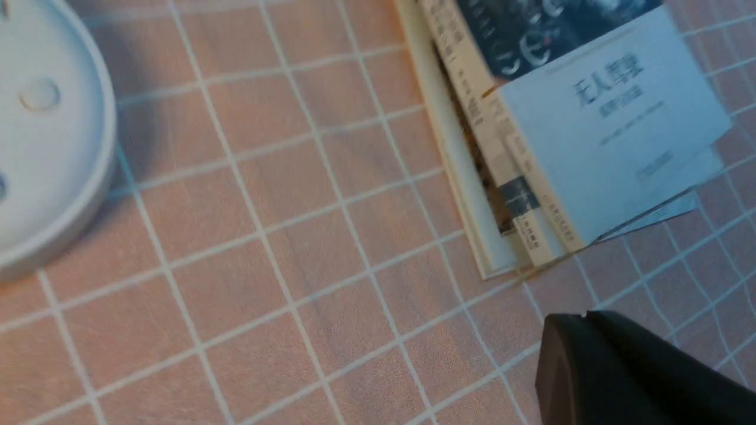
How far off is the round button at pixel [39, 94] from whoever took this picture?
20.8 cm
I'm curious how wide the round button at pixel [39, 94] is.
1.4 cm
